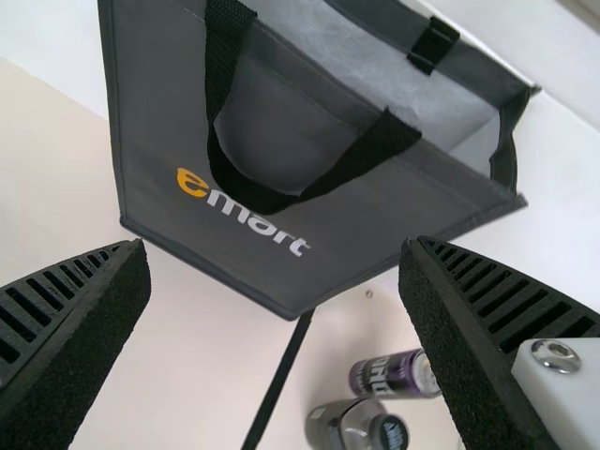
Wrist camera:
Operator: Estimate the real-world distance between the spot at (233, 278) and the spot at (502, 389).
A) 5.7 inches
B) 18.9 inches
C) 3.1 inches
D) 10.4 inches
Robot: B) 18.9 inches
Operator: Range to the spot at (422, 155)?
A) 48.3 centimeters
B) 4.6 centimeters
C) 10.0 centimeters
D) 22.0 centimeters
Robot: D) 22.0 centimeters
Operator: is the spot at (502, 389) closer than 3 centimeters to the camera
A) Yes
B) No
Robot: B) No
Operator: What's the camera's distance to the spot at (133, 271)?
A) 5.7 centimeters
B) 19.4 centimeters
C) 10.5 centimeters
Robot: C) 10.5 centimeters
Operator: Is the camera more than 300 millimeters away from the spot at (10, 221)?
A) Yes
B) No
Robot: A) Yes
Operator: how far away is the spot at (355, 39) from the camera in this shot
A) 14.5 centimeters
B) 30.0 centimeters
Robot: B) 30.0 centimeters
